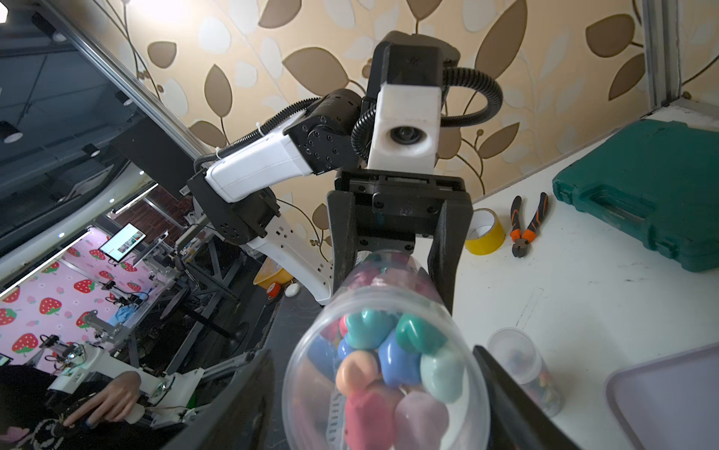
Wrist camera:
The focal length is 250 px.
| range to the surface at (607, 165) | 44.7 centimetres |
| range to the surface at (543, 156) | 66.1 centimetres |
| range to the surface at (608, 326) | 34.6 centimetres |
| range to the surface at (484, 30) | 53.2 centimetres |
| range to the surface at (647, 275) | 35.7 centimetres |
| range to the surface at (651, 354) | 30.5 centimetres |
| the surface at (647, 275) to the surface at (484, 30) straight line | 50.2 centimetres |
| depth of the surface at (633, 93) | 56.3 centimetres |
